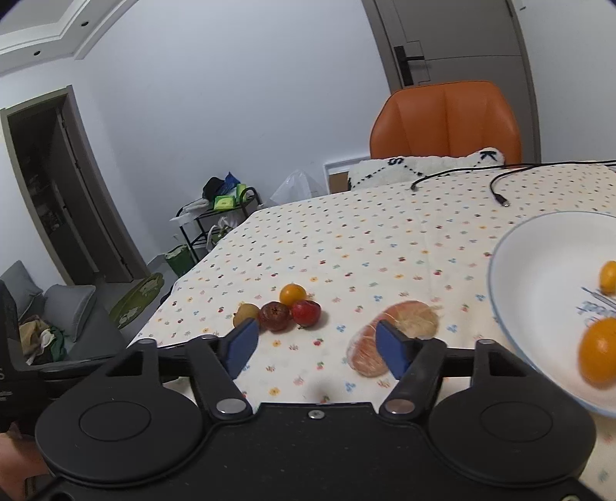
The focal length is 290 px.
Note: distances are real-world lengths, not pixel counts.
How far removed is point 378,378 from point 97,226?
118.69 inches

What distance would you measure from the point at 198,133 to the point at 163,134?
359mm

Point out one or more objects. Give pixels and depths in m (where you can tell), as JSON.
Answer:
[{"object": "net-wrapped orange-pink fruit", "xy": [417, 319]}, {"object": "white bowl", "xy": [500, 269], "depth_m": 0.175}]

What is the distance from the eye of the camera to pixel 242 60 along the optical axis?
1.46 meters

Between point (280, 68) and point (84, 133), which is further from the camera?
point (84, 133)

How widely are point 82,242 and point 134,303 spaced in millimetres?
1494

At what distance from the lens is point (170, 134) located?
184.3cm

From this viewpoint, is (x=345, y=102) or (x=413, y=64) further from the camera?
(x=345, y=102)

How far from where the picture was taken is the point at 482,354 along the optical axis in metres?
0.08

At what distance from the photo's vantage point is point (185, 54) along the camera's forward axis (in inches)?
58.08

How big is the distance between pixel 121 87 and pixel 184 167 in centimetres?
99.4

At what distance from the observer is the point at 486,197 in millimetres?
346

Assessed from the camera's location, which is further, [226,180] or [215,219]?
[215,219]

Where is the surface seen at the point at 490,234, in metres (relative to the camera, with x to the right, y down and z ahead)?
(0.189, -0.023, 0.271)

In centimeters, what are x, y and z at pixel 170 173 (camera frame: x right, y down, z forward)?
(-117.1, -65.6, 203.1)

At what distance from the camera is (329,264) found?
12.50 inches

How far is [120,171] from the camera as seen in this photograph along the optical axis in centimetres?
213.8

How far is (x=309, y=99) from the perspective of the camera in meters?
1.53
